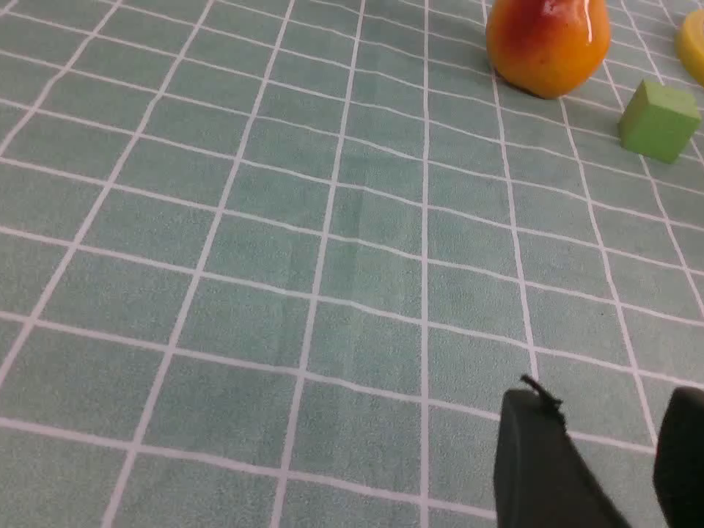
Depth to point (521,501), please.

About 85 millimetres from the camera.

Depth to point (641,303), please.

About 317 millimetres from the camera.

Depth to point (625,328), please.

About 301 millimetres from the camera.

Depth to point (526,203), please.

About 351 millimetres from the camera.

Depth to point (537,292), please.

About 303 millimetres from the camera.

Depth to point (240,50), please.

About 382 millimetres from the camera.

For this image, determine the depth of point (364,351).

Maybe 251 millimetres.

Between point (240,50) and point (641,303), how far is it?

About 254 millimetres apart.

